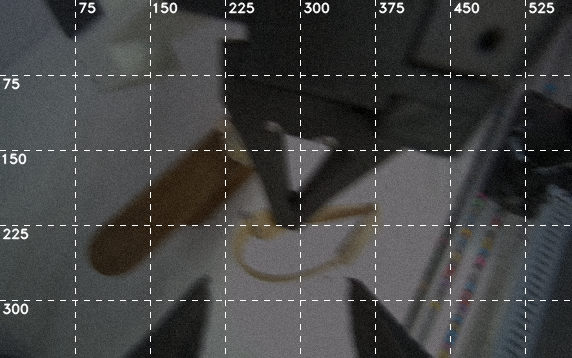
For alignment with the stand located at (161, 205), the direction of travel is left.
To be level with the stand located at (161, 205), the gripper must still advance 10.5 centimetres.
